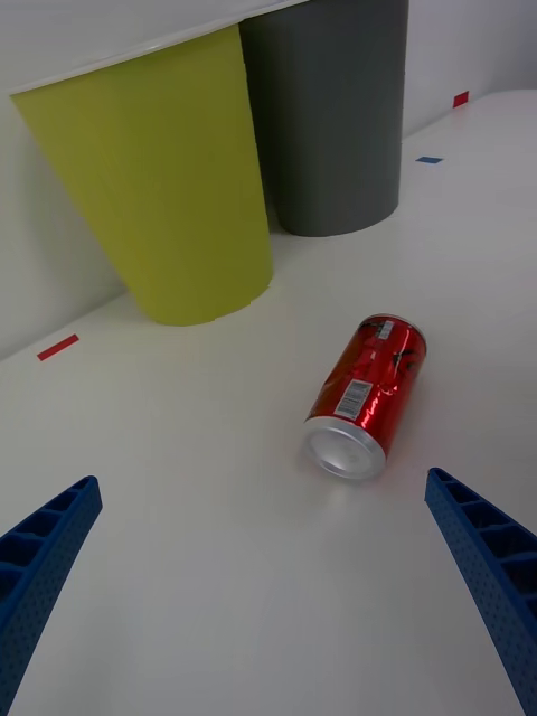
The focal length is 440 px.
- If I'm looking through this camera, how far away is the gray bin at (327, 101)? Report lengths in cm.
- 42.8 centimetres
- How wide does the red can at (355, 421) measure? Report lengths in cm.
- 5.0 centimetres
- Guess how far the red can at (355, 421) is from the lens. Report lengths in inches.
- 9.6 inches
